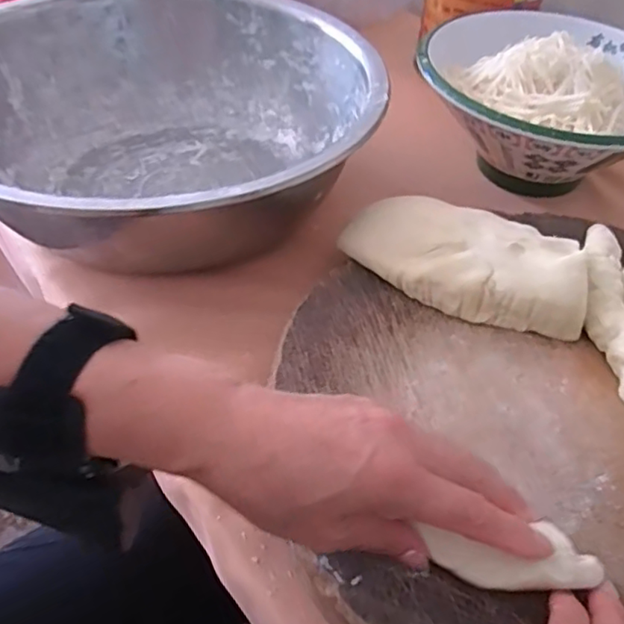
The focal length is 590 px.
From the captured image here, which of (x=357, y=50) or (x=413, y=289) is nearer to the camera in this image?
(x=413, y=289)

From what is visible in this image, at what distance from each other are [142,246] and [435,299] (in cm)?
20.7

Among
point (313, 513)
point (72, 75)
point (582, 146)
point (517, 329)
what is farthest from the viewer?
point (72, 75)

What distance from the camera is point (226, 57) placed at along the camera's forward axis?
606 millimetres

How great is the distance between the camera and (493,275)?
363 millimetres

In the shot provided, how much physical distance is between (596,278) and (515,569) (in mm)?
204

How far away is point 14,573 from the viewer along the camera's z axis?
41.8cm

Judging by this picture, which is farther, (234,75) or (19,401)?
(234,75)

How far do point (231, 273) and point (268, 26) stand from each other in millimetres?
267

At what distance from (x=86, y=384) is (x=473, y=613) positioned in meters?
0.191

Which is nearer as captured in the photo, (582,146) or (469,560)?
(469,560)

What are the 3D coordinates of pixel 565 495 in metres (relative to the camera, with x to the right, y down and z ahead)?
(0.131, 0.095, 0.291)

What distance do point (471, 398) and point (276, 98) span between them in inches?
15.33

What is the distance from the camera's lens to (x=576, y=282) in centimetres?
34.9

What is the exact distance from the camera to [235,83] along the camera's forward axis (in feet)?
2.010

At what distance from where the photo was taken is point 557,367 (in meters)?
0.349

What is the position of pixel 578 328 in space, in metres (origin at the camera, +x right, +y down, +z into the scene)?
(0.164, 0.010, 0.353)

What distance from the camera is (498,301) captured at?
1.184ft

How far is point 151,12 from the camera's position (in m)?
0.591

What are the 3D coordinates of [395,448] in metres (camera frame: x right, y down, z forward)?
(0.034, 0.055, 0.234)

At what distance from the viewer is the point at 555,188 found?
54.2cm

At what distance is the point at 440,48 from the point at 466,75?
0.127ft

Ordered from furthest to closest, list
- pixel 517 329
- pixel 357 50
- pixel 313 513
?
pixel 357 50, pixel 517 329, pixel 313 513
